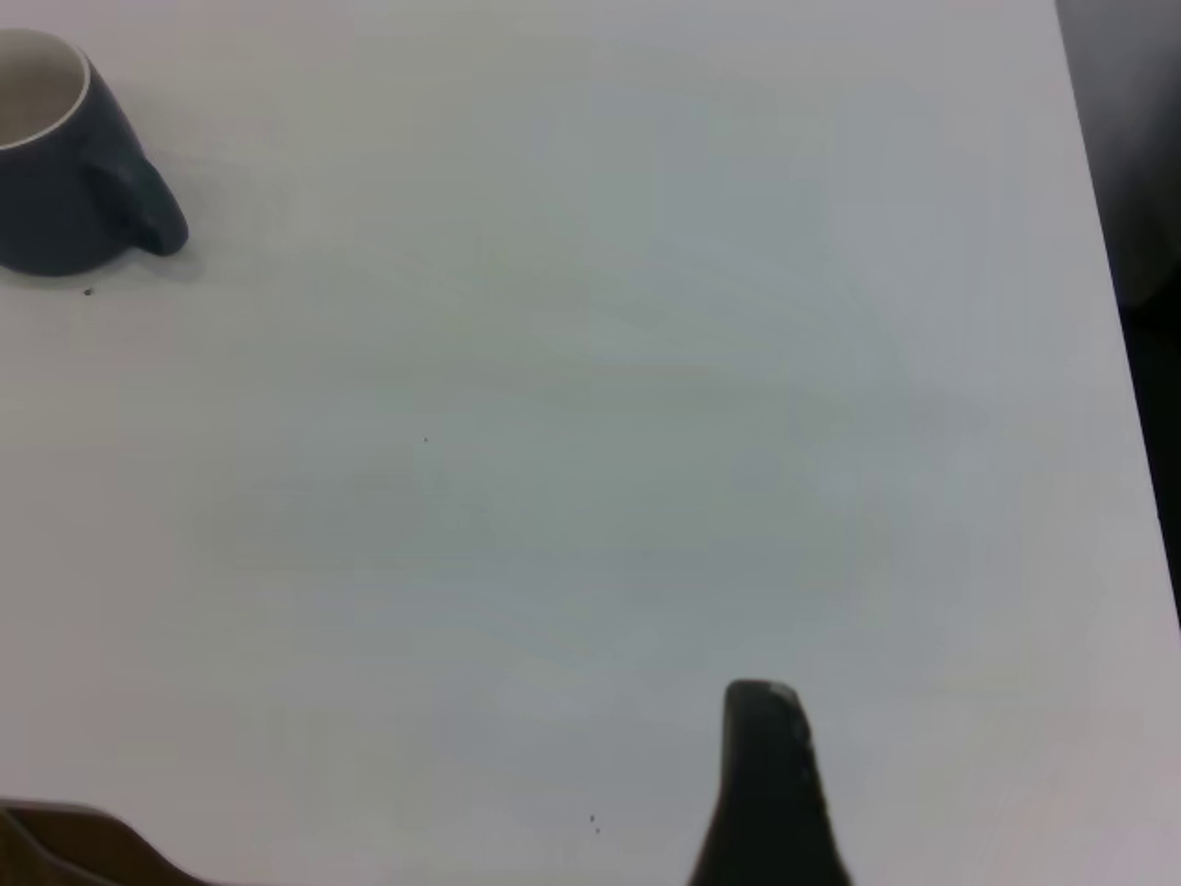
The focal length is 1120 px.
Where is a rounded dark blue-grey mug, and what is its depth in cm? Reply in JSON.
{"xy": [83, 198], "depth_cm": 51.8}
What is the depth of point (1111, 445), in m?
0.53
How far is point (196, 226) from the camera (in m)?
0.57
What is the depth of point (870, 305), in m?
0.56
